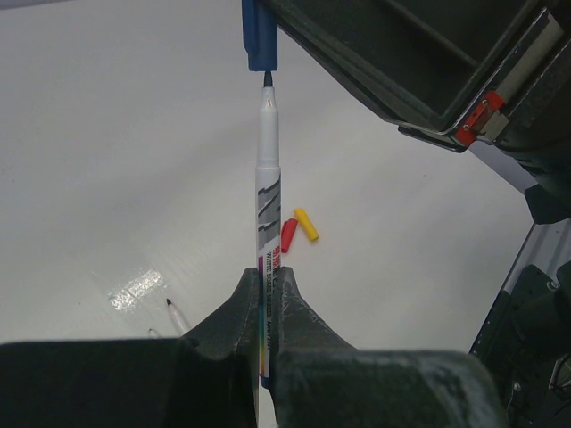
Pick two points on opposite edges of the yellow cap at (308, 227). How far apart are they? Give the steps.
Physical size ~ 4.2 cm
Edges: (297, 209), (315, 239)
Size in the image = sqrt((315 - 297)**2 + (239 - 209)**2) = 35 px
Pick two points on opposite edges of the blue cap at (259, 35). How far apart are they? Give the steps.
Physical size ~ 1.2 cm
Edges: (244, 35), (277, 35)
Size in the image = 277 - 244 = 33 px
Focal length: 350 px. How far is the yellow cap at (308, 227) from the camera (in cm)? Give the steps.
Distance from the camera = focal length * physical size / size in the image = 350 * 4.2 / 35 = 42.0 cm
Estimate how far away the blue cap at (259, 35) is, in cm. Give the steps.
Distance from the camera = focal length * physical size / size in the image = 350 * 1.2 / 33 = 12.7 cm
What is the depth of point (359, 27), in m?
0.115
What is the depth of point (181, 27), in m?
0.540
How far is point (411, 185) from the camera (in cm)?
50.1
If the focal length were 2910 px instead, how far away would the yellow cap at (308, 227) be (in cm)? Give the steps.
Distance from the camera = focal length * physical size / size in the image = 2910 * 4.2 / 35 = 349.2 cm
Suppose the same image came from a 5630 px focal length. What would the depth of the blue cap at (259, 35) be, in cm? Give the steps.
Distance from the camera = focal length * physical size / size in the image = 5630 * 1.2 / 33 = 204.7 cm
